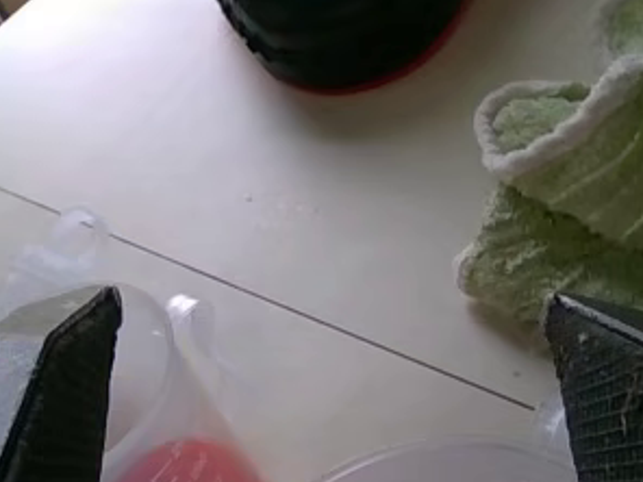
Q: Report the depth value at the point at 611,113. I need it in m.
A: approx. 0.282 meters
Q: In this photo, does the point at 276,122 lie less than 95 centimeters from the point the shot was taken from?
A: yes
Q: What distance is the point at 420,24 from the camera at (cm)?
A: approx. 47.2 centimeters
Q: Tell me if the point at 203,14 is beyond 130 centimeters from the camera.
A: no
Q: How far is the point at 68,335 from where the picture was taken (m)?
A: approx. 0.081 meters
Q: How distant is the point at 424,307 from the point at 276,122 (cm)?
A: approx. 17.2 centimeters
